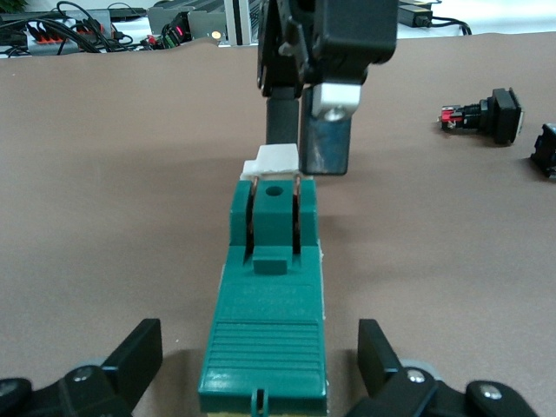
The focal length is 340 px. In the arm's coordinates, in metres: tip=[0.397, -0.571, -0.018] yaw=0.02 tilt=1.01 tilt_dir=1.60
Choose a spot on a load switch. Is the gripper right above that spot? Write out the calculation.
Load switch: at (270, 296)
Spot straight below the gripper: (259, 339)
Gap right in the image ~ 0.008 m
Gap up in the image ~ -0.006 m (measured parallel to the ground, though from here the point appears above the landing spot)
Image right, in the arm's axes = (cos(yaw), sin(yaw)) = (cos(0.02), sin(0.02)) = (1.000, 0.020)
Image up, in the arm's axes = (-sin(yaw), cos(yaw)) = (-0.020, 1.000)
Move = gap right * image right + gap up * image up = 0.008 * (1.000, 0.020) + (-0.006) * (-0.020, 1.000) = (0.008, -0.006) m
Goal = tip + move = (0.397, -0.571) + (0.008, -0.006) = (0.405, -0.577) m
Distance to move = sqrt(0.008**2 + (-0.006)**2) = 0.010 m
Lined up (within 0.02 m)? 0.010 < 0.02, so yes
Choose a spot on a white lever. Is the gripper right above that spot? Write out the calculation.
White lever: at (276, 158)
Spot straight below the gripper: (259, 339)
Gap right in the image ~ 0.011 m
Gap up in the image ~ 0.075 m
Image right, in the arm's axes = (cos(yaw), sin(yaw)) = (cos(0.02), sin(0.02)) = (1.000, 0.020)
Image up, in the arm's axes = (-sin(yaw), cos(yaw)) = (-0.020, 1.000)
Move = gap right * image right + gap up * image up = 0.011 * (1.000, 0.020) + 0.075 * (-0.020, 1.000) = (0.009, 0.075) m
Goal = tip + move = (0.397, -0.571) + (0.009, 0.075) = (0.406, -0.496) m
Distance to move = sqrt(0.009**2 + 0.075**2) = 0.076 m
Lined up (within 0.02 m)? 0.076 >= 0.02, so no
